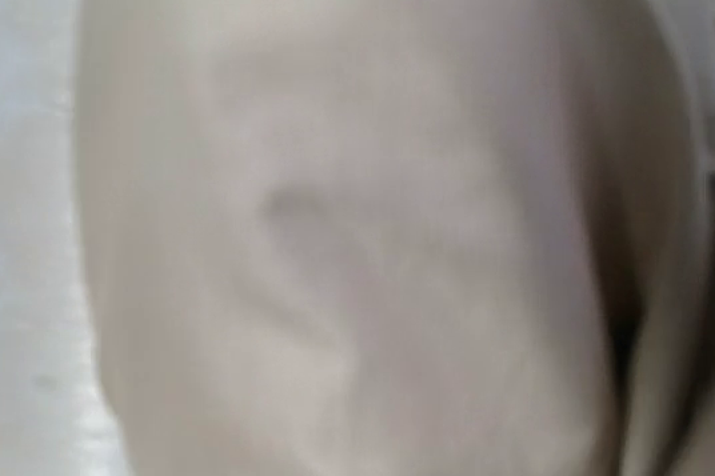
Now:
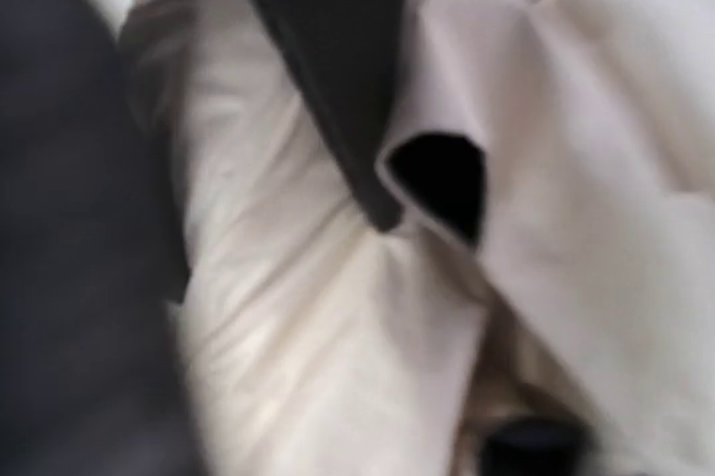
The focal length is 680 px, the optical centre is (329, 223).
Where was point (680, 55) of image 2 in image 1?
out of view
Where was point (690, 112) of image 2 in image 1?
out of view
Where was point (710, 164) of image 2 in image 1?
out of view
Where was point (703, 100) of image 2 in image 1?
out of view
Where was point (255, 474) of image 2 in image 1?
out of view
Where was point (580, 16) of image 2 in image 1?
out of view
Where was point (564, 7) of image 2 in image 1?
out of view
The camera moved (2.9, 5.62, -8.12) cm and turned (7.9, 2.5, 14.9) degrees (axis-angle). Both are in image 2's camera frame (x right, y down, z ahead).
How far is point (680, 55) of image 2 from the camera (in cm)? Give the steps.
In image 1: out of view, so can't triangulate
Estimated depth ≈ 17.7 cm
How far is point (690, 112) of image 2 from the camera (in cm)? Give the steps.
In image 1: out of view, so can't triangulate
Estimated depth ≈ 17.4 cm
